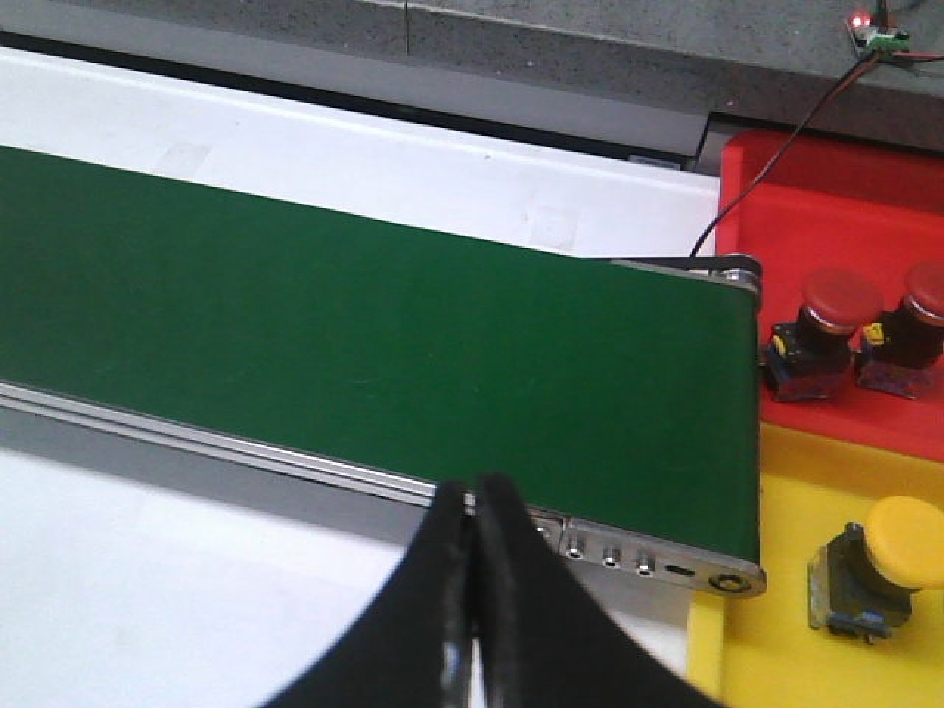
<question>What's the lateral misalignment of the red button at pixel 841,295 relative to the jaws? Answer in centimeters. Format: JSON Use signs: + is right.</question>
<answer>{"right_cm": 18.0}</answer>
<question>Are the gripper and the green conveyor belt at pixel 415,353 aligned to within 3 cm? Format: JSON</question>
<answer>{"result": false}</answer>
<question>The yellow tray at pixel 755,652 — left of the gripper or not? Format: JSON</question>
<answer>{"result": false}</answer>
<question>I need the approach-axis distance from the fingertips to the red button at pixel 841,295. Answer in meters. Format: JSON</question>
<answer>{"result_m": 0.249}</answer>
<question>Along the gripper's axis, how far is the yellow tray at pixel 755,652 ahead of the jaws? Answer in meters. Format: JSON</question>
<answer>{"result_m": 0.161}</answer>
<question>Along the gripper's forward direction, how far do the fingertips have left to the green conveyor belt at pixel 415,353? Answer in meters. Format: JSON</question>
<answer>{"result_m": 0.222}</answer>
